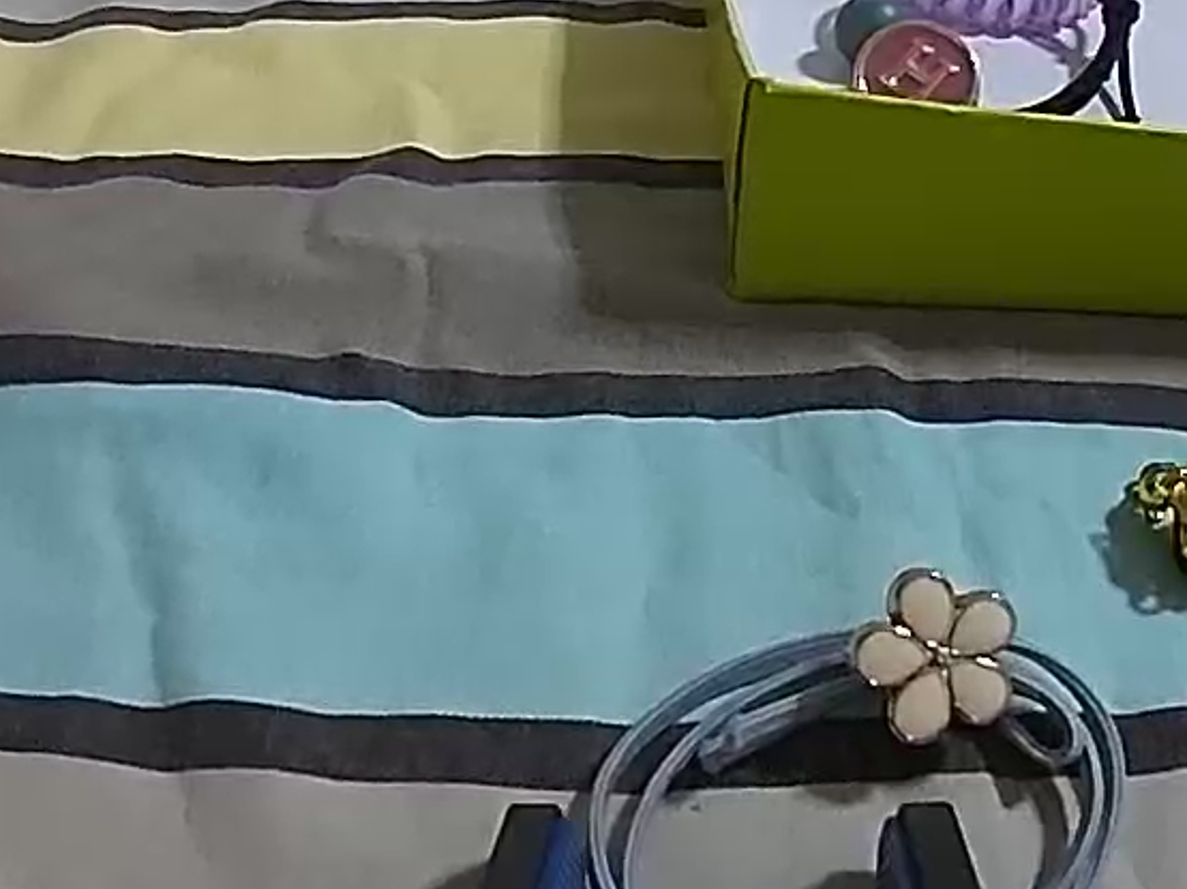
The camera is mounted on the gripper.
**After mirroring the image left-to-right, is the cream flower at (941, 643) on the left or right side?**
left

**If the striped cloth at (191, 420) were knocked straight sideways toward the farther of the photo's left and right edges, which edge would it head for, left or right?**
right

